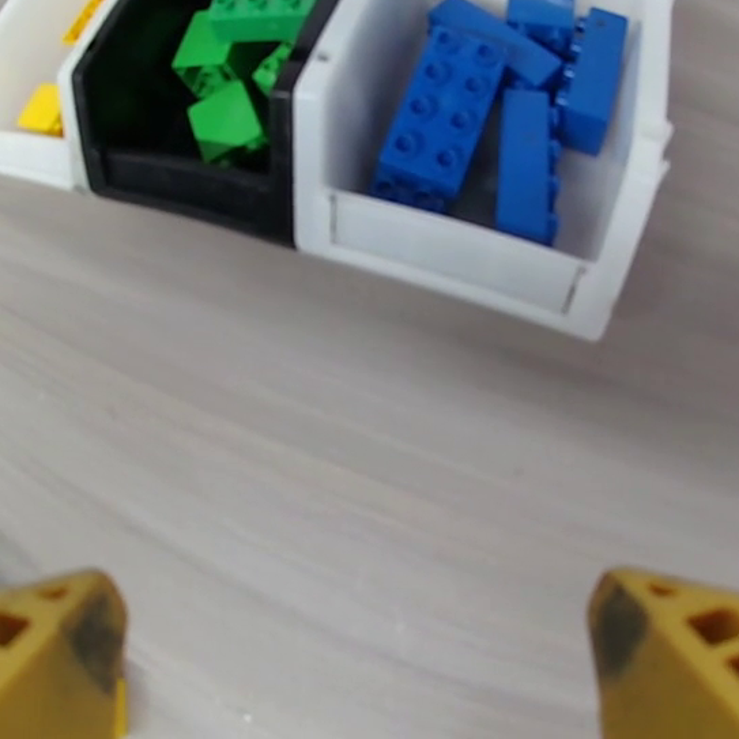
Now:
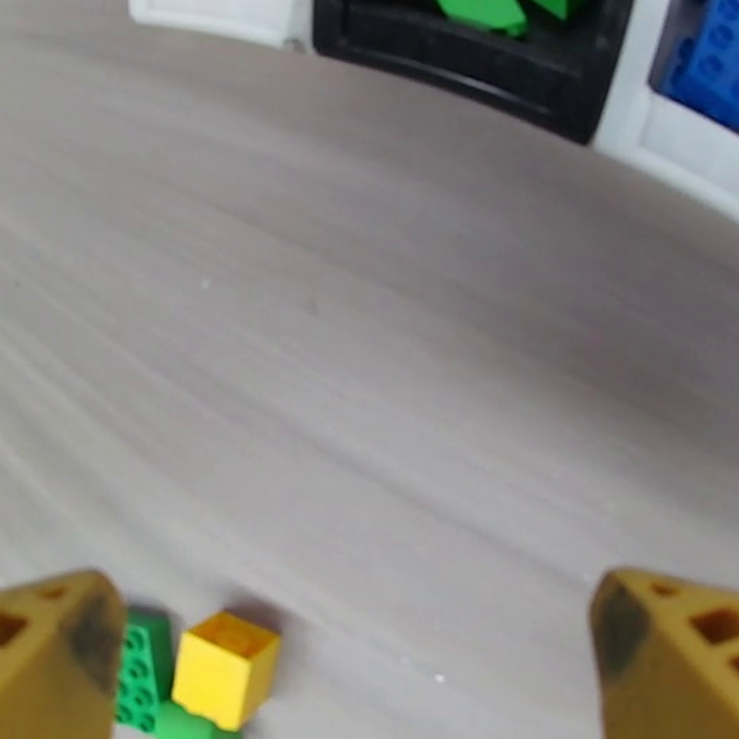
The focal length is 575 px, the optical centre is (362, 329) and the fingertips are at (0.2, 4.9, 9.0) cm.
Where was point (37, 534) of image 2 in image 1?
out of view
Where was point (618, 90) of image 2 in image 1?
[300, 197]
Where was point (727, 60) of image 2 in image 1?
[429, 132]
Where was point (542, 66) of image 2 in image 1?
[242, 185]
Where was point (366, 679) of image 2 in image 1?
[192, 716]
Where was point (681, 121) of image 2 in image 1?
[368, 212]
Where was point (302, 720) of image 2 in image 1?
out of view
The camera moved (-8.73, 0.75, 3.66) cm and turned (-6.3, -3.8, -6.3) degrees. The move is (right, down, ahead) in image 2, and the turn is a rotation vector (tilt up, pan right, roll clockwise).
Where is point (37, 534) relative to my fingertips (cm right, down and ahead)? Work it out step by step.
Same point in image 1: out of view, so can't triangulate
Depth by eye ≈ 26.1 cm
Right of the camera ≈ -18.0 cm
Down from the camera ≈ 11.4 cm
From the fingertips = (right, down, depth) - fingertips = (-18.0, 11.4, 26.1) - (0.2, 4.9, 9.0) = (-18.2, 6.5, 17.1) cm
Would closing now pinch that exact spot? no
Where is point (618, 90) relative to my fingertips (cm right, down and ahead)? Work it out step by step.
Same point in image 1: (300, 197)
Lens distortion: too large to triangulate
Depth by eye ≈ 16.2 cm
Right of the camera ≈ 8.5 cm
Down from the camera ≈ -7.9 cm
From the fingertips = (right, down, depth) - fingertips = (8.5, -7.9, 16.2) - (0.2, 4.9, 9.0) = (8.3, -12.8, 7.2) cm
Would closing now pinch that exact spot? no
